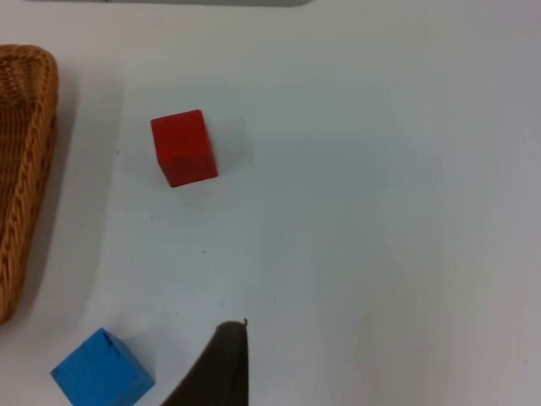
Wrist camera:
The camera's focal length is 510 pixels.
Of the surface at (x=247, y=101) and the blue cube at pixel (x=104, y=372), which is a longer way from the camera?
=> The surface at (x=247, y=101) is the farther one.
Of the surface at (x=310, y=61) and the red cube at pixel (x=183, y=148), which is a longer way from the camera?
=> The surface at (x=310, y=61) is the farther one.
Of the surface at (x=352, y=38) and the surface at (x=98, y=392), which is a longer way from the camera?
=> The surface at (x=352, y=38) is the farther one.
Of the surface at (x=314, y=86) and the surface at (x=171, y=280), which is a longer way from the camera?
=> The surface at (x=314, y=86) is the farther one.
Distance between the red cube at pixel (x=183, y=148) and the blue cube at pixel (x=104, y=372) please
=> About 19.8 centimeters, straight-line.
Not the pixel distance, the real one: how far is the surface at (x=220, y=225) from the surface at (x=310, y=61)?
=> Estimated: 21.3 centimeters.
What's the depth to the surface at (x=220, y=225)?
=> About 48.3 centimeters.
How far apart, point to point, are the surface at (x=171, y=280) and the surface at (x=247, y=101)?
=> Around 20.7 centimeters.
